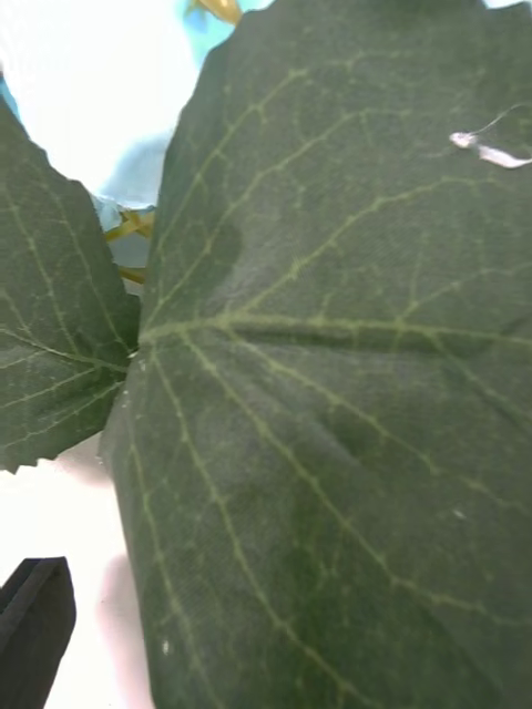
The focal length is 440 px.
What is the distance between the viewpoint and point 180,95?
13.6 centimetres

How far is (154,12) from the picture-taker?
0.446 feet

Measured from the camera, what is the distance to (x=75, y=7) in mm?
135
